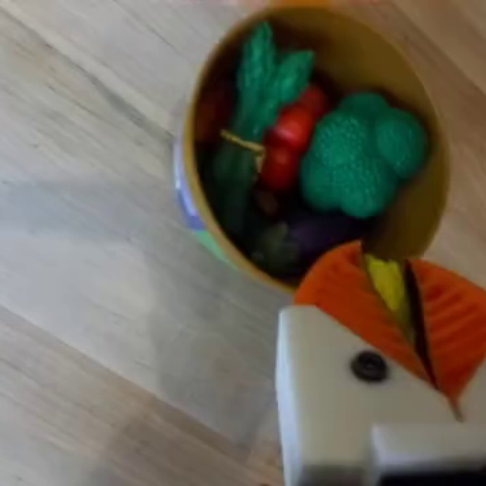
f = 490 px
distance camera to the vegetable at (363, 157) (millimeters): 244
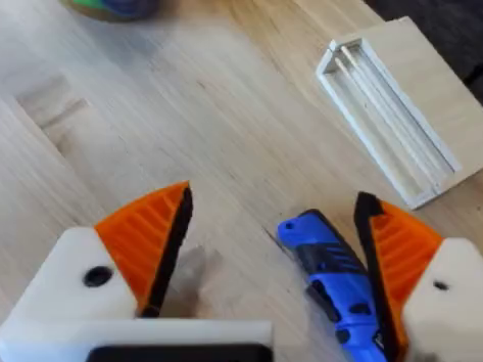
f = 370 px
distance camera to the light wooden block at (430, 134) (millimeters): 361
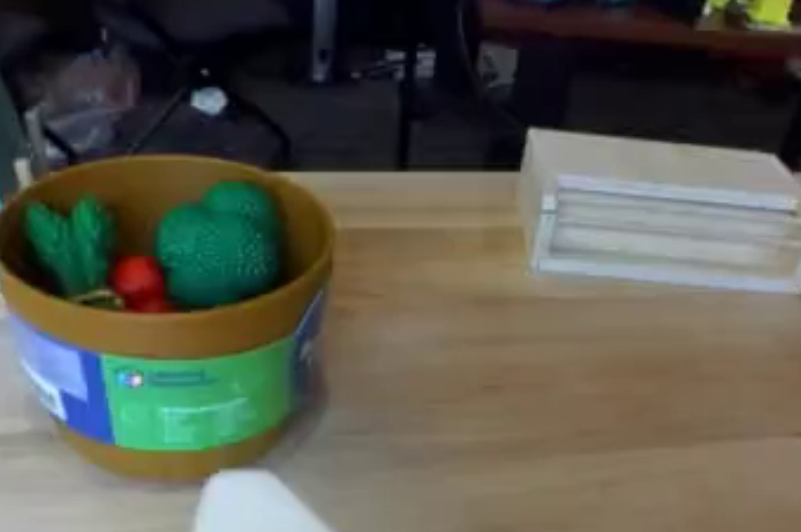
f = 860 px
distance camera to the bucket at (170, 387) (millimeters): 333
